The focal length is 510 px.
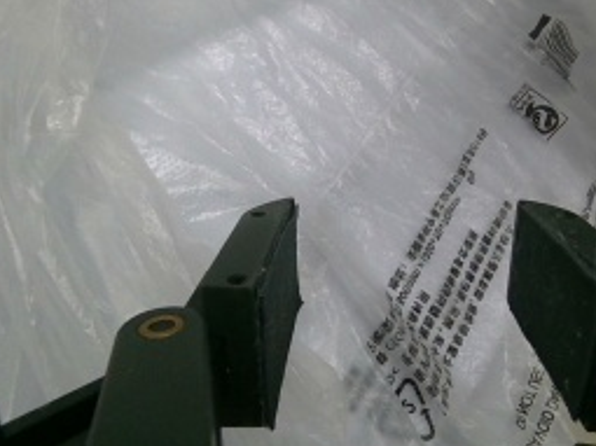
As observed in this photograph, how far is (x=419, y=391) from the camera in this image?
0.136 metres

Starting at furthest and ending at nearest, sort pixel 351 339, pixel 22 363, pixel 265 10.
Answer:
pixel 265 10 > pixel 351 339 > pixel 22 363

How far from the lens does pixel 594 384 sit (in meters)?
0.072

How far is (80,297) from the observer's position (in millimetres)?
120

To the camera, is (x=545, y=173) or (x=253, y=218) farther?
(x=545, y=173)

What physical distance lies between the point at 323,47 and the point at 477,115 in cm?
6.0

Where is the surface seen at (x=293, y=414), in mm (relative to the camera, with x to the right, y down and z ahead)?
(-1, 47, 125)

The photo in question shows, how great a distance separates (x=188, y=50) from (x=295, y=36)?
35 mm

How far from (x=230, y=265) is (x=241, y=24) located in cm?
10.3

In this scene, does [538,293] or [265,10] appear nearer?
[538,293]

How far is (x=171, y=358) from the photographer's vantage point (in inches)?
2.62

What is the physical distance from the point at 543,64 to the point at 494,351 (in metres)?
0.123

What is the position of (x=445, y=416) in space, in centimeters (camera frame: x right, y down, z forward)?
(4.1, 5.4, 13.6)

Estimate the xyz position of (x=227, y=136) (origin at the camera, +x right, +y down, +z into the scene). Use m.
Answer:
(-0.019, -0.024, 0.146)

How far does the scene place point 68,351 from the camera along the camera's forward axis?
0.380 ft

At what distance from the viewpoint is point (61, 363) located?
0.376ft

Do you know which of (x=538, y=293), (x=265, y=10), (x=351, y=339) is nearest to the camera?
(x=538, y=293)

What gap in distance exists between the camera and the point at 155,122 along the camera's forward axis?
14.0 centimetres

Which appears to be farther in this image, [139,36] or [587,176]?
[587,176]

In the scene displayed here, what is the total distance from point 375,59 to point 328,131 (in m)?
0.036

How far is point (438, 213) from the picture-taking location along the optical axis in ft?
0.521

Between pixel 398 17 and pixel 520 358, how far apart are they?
12.6 centimetres

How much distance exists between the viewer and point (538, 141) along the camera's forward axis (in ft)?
0.604
